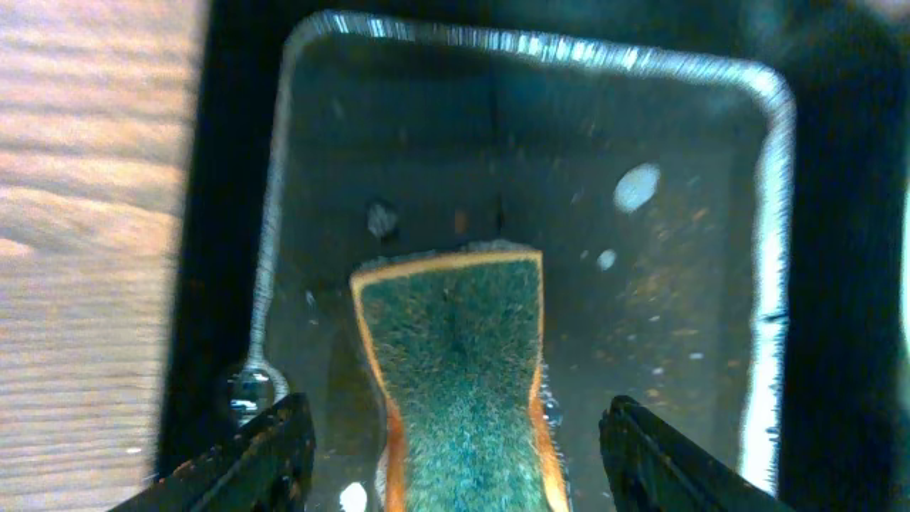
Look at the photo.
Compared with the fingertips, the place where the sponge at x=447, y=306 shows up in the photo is higher.
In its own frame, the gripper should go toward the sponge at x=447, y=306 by 0.002 metres left and 0.006 metres up.
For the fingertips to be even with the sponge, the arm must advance 0.034 metres.
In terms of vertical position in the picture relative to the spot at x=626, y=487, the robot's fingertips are further up.
